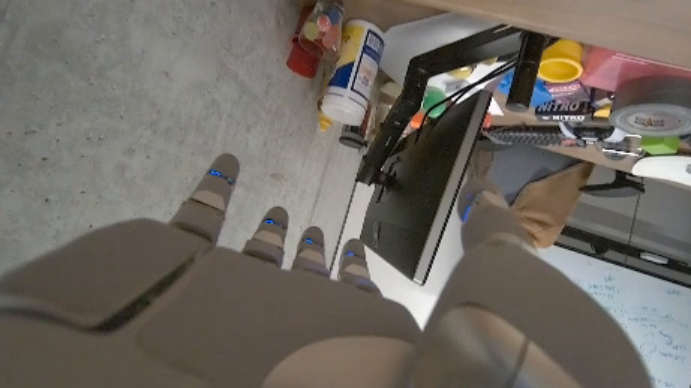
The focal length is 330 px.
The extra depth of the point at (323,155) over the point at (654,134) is 82 centimetres.
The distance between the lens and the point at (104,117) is 47 centimetres.
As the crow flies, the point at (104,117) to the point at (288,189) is 70 centimetres.
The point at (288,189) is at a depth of 116 centimetres.
